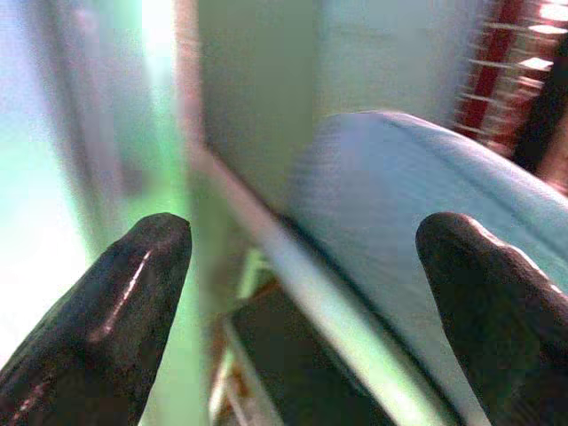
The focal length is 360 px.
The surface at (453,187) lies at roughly 15.1 centimeters from the camera.
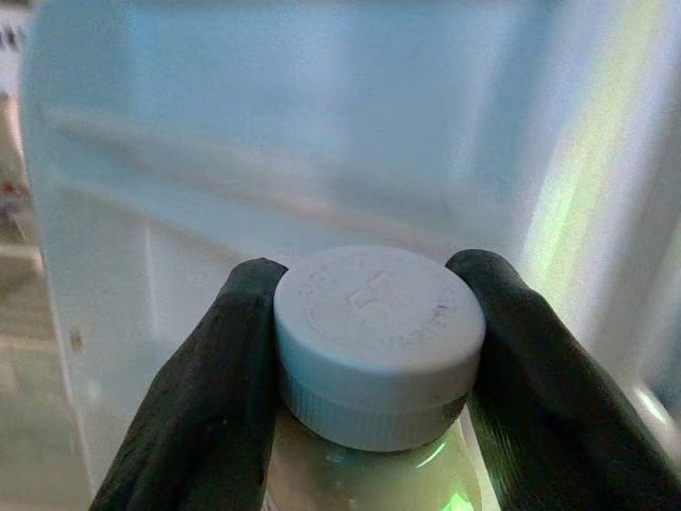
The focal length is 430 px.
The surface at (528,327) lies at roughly 6.5 centimeters from the camera.
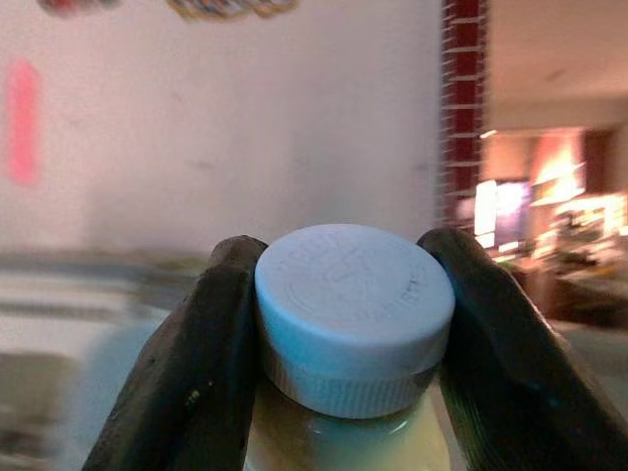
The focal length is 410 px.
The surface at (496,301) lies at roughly 6.4 centimeters from the camera.
